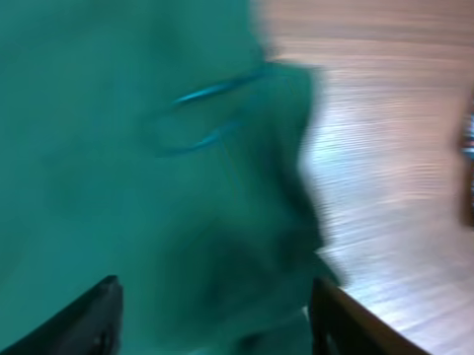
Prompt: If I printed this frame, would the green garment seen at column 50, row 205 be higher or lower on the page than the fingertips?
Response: higher

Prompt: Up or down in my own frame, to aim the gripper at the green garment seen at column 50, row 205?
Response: down

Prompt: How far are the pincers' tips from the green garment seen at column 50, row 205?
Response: roughly 13.3 cm

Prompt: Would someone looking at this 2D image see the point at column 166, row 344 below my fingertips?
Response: yes

